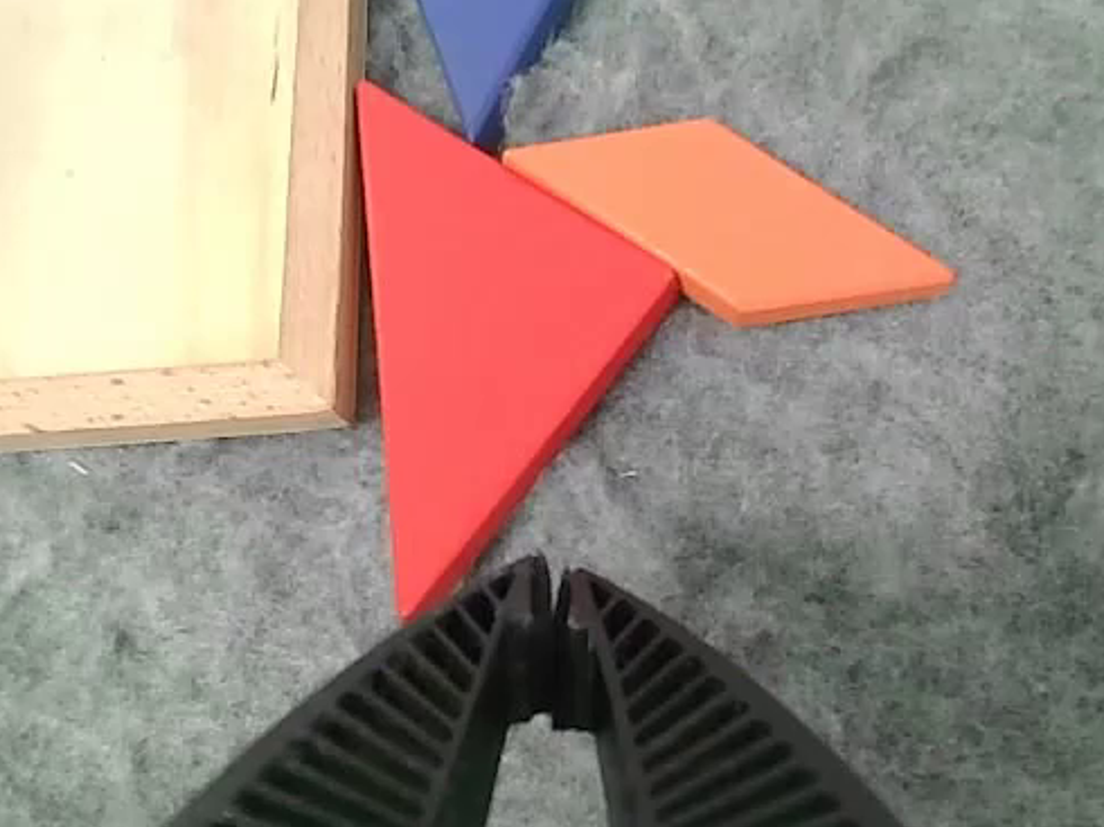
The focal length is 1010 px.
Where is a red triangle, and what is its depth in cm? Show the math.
Position in the image: (512, 305)
Endpoints: (376, 351), (653, 329)
Size in pixels = sqrt((653 - 376)**2 + (351 - 329)**2) = 278 px
True size ~ 4.4 cm
Distance = focal length * true size / size in pixels = 1010 * 4.4 / 278 = 16.0 cm
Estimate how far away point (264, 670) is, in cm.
15.8
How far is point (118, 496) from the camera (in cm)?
16.9
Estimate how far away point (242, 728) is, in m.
0.156
